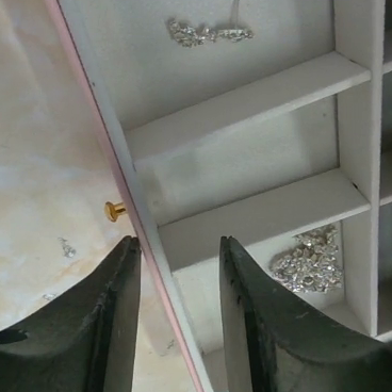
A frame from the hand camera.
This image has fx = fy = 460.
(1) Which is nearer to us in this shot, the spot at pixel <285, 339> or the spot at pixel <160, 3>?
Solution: the spot at pixel <285, 339>
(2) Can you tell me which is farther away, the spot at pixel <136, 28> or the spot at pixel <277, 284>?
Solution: the spot at pixel <136, 28>
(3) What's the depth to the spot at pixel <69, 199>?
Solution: 166 mm
